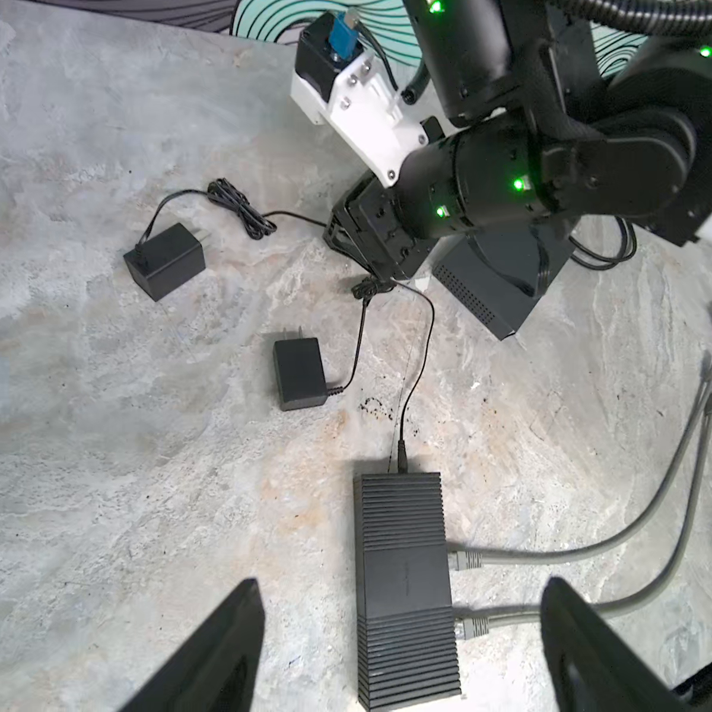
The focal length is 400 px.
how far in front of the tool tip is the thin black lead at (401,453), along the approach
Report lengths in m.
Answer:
Still 0.203m.
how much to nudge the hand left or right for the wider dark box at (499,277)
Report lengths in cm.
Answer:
10.8cm to the right to line up with the wider dark box at (499,277).
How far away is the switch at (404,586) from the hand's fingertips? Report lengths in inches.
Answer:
The switch at (404,586) is 8.4in away.
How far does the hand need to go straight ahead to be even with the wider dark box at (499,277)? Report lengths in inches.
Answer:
The wider dark box at (499,277): 13.8in.
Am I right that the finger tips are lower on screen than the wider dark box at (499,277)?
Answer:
Yes.
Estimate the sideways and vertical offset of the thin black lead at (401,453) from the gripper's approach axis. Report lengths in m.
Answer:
To line the gripper up with the thin black lead at (401,453) in its own frame, it should move 0.004m to the right and 0.120m down.
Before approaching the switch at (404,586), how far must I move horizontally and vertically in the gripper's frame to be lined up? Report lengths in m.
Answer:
In the gripper's frame, pointing the fingers straight at the switch at (404,586) calls for a shift of 0.005m to the right and 0.170m down.
